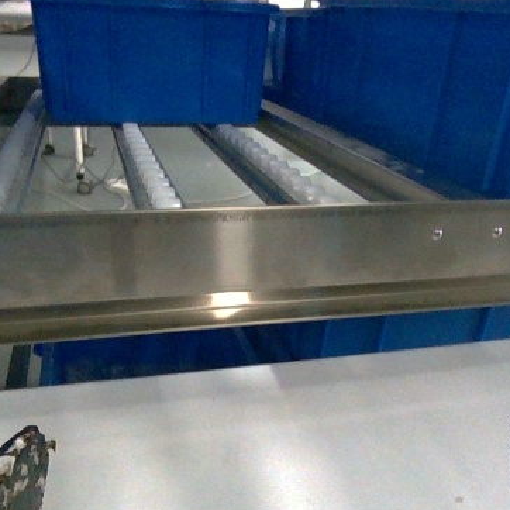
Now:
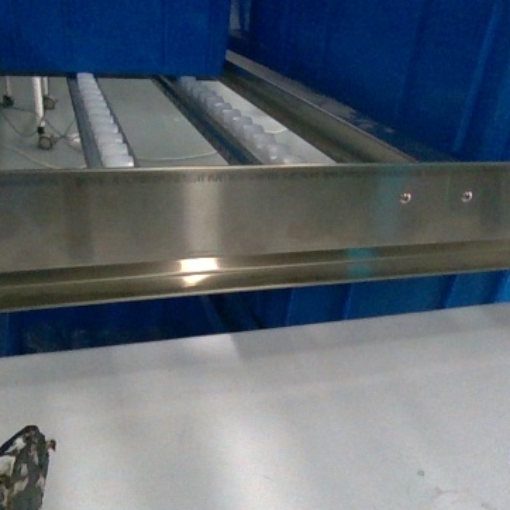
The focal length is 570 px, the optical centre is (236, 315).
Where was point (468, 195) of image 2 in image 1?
[497, 230]
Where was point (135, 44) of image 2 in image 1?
[177, 96]
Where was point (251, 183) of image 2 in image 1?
[288, 222]
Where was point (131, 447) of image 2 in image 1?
[178, 469]
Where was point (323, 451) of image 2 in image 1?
[361, 476]
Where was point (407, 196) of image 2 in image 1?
[439, 232]
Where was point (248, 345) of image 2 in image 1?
[287, 375]
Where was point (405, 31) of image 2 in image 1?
[432, 80]
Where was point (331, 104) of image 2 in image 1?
[363, 148]
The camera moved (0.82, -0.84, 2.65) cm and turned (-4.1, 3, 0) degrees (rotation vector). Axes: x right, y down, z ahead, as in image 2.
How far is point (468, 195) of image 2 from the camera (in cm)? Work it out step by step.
Match in image 1: (497, 230)
Lens distortion: small
With the camera's turn undone = (497, 230) rotated by (4.1, -3, 0) degrees = (465, 190)
Shift in y = 190 - 195 = -5 px, too small to triangulate
Estimated depth ≈ 44.8 cm
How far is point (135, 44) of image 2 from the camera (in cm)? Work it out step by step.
Match in image 1: (177, 96)
Lens distortion: small
With the camera's turn undone = (177, 96) rotated by (4.1, -3, 0) degrees = (144, 46)
Shift in x = 144 - 135 = 9 px, too small to triangulate
Estimated depth ≈ 78.1 cm
